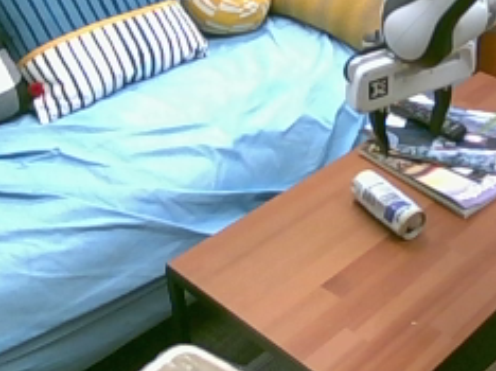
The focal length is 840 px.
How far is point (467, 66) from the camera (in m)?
1.22
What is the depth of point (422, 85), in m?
1.21
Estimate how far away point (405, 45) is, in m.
0.99
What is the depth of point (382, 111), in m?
1.21
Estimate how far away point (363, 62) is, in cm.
115.0
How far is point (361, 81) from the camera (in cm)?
114.9
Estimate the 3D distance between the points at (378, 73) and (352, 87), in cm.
4.1
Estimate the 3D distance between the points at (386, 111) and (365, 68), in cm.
9.2
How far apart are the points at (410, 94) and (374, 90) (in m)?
0.06
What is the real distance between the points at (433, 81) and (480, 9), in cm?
20.8
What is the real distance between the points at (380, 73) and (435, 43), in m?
0.19
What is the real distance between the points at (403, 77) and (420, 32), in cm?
21.1
